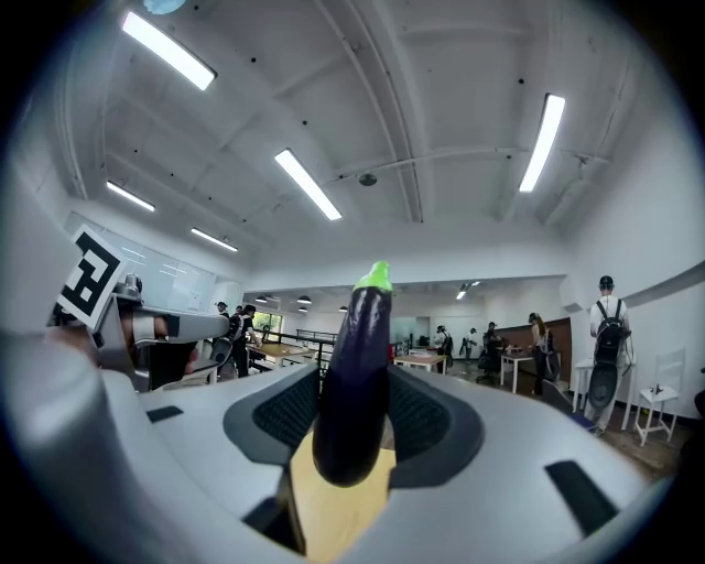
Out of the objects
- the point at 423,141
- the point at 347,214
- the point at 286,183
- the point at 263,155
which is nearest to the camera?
the point at 423,141

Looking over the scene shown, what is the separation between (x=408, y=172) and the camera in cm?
227.0

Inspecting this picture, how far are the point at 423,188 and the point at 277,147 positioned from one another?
8.186 ft

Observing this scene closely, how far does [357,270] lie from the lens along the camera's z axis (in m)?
3.540

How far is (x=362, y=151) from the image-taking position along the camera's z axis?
6.962ft

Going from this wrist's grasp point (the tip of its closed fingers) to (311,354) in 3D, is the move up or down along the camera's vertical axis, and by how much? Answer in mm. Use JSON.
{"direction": "down", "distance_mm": 1344}

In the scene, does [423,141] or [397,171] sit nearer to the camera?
[423,141]

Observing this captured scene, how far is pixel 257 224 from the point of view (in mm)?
4157

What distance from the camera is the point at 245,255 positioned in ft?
16.698

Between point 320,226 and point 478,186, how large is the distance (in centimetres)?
360.0

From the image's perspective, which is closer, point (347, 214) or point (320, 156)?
point (320, 156)

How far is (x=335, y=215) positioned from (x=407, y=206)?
1414 mm

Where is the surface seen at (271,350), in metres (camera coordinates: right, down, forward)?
(-1.459, 1.169, 2.591)

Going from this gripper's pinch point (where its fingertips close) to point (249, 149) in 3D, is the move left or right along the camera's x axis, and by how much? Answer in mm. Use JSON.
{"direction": "left", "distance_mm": 1773}

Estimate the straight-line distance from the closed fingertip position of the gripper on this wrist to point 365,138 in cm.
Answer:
277.2

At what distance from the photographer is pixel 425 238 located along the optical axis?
10.284 ft

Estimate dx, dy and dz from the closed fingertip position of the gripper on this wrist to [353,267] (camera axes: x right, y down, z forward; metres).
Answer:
(-0.051, -0.411, 3.504)

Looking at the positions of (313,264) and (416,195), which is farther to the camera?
(313,264)

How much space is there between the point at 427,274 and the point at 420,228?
3.416 ft

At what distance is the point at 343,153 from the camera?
2184mm

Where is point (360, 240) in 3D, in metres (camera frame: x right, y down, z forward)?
(0.116, -0.983, 3.741)

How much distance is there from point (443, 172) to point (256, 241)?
17.655ft

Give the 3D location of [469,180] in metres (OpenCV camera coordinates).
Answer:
(1.875, -1.703, 2.158)

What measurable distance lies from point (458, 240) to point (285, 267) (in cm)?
430.5

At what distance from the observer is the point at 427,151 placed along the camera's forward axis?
1809 mm

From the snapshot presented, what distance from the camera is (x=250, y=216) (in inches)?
151.18

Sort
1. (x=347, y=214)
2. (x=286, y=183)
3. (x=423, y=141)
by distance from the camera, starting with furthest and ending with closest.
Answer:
(x=347, y=214), (x=286, y=183), (x=423, y=141)
